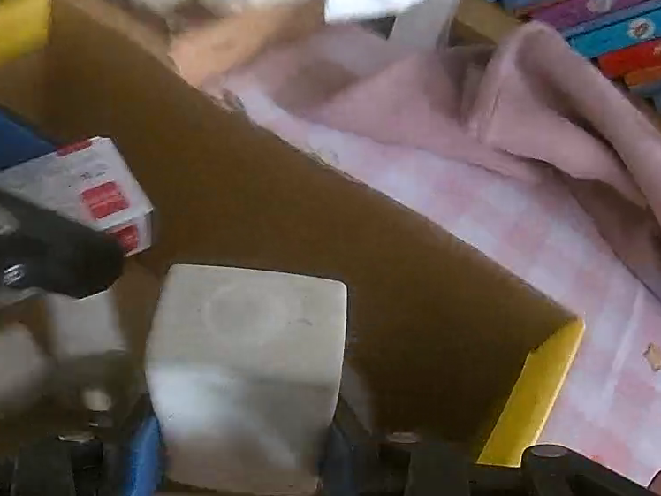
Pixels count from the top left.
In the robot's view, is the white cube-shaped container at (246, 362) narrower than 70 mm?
Yes.
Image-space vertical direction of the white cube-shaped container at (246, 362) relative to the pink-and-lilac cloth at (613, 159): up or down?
Down.
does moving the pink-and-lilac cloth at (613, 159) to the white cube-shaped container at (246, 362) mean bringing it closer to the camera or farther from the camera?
Closer.
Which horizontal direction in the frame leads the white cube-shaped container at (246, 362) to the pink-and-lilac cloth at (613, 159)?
Right.
